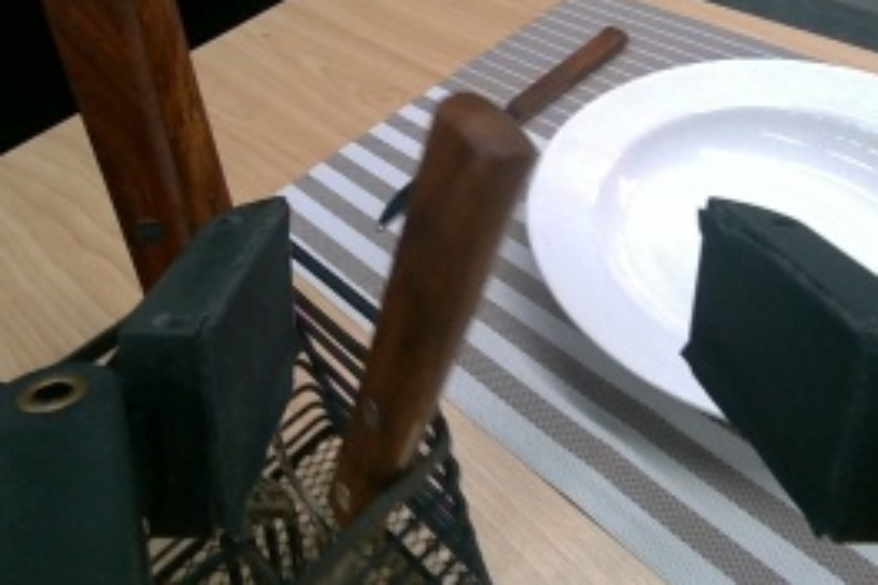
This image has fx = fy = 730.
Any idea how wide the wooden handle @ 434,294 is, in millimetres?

14 millimetres.

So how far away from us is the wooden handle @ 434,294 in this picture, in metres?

0.109 metres.

